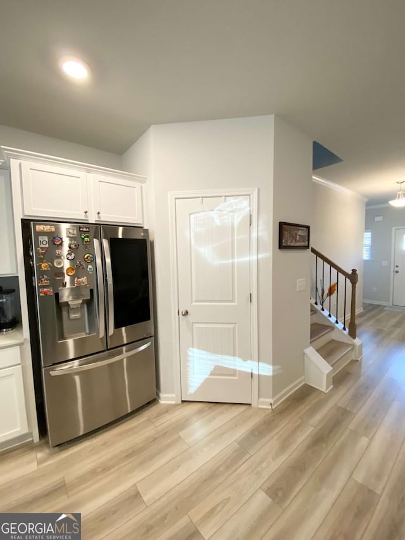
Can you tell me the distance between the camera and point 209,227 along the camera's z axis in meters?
2.12

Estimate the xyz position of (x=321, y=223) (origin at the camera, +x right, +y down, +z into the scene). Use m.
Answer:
(2.13, -0.83, 3.99)

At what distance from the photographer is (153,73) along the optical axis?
4.97ft

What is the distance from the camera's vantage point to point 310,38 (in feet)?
4.20

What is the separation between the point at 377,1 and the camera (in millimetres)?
1092

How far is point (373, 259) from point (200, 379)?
627cm

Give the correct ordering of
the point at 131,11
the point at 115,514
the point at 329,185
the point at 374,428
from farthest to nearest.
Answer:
the point at 329,185 → the point at 374,428 → the point at 115,514 → the point at 131,11

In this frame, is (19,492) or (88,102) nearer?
(19,492)

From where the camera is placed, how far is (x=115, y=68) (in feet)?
4.78

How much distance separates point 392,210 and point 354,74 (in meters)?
5.70

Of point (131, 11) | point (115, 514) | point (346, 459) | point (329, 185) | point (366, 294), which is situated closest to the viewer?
point (131, 11)

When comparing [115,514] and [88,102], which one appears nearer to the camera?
[115,514]

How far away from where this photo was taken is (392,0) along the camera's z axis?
1083 millimetres

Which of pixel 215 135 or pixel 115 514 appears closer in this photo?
pixel 115 514

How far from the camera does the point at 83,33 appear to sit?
1225 millimetres

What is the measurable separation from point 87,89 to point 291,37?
4.62 ft

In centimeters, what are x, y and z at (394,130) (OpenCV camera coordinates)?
(197, -143, 229)

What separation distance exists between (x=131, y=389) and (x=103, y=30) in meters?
2.57

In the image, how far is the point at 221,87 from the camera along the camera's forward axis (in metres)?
1.66

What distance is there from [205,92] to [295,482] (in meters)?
2.84

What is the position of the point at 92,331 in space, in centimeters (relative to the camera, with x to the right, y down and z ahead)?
(-93, 51, 187)

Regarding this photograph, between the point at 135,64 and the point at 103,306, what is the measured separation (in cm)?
173

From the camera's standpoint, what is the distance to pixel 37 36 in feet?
4.04
